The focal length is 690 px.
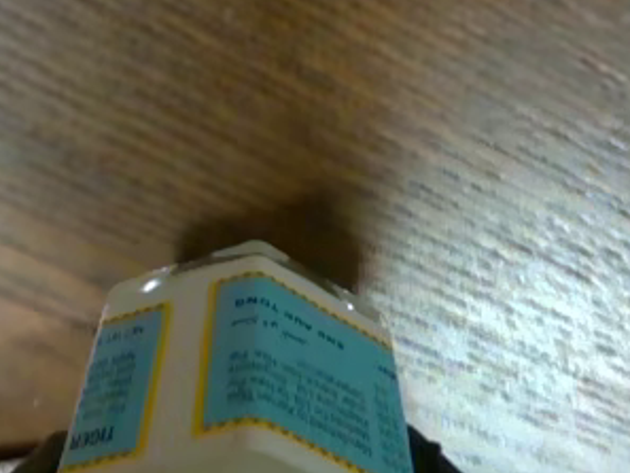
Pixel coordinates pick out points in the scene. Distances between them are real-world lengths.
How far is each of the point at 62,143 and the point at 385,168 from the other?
0.138 ft

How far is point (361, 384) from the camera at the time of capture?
8.3cm

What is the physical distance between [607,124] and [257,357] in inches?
1.93

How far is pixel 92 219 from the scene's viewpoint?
0.096m

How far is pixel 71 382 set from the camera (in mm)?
120

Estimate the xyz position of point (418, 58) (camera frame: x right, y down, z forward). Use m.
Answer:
(0.012, -0.020, 0.080)

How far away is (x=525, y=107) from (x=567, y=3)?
1.3cm

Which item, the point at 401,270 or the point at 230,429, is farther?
the point at 401,270

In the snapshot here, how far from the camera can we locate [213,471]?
0.065 meters

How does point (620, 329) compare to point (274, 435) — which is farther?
point (620, 329)

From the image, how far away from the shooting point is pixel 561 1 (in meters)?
0.075

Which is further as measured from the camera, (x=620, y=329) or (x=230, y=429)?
(x=620, y=329)

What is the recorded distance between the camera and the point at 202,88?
0.082 meters

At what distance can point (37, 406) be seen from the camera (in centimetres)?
12.4

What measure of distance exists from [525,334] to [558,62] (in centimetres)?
4.4

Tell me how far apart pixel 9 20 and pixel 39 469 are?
2.07 inches

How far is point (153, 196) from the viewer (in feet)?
0.304

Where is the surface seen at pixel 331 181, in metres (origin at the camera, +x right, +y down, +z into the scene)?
(0.002, -0.007, 0.090)

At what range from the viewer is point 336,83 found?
0.267 ft

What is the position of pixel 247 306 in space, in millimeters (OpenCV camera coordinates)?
(-8, 8, 79)
